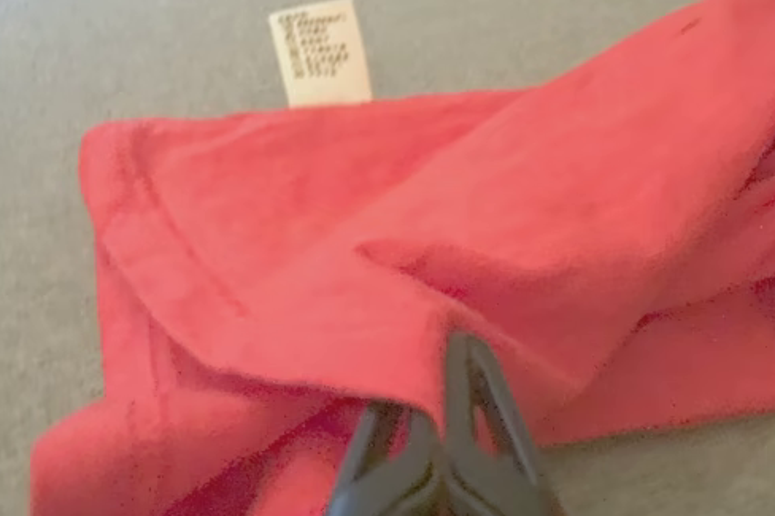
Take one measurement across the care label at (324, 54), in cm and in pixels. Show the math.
Real size ≈ 2.5 cm
Edge pixels: (278, 64), (362, 47)
Size in pixels = √((362 - 278)² + (64 - 47)²) = 86 px
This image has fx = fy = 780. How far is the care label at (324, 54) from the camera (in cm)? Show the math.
Depth = focal length × real size / size in pixels = 780 × 2.5 / 86 = 22.7 cm
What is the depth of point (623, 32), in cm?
28.0
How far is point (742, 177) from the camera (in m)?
0.165
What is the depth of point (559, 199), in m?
0.156
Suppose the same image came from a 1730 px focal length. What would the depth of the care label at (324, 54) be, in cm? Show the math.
Depth = focal length × real size / size in pixels = 1730 × 2.5 / 86 = 50.3 cm
